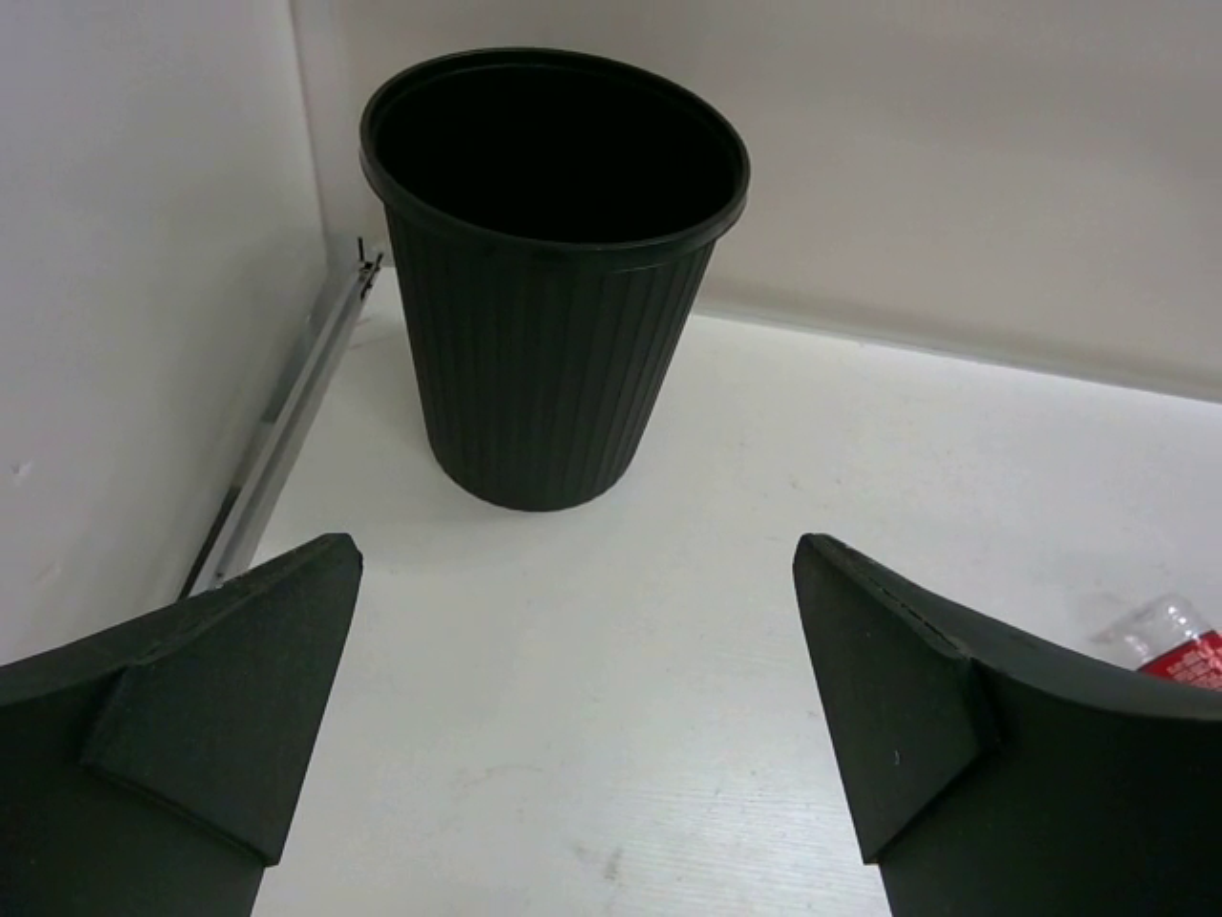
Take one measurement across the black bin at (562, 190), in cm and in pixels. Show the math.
Real size ≈ 20.9 cm
Opposite edges: (403, 307), (728, 228)
Size in the image = √((728 − 403)² + (307 − 228)²) = 334 px
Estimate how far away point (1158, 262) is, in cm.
73.0
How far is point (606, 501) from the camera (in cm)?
62.1
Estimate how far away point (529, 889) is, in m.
0.438
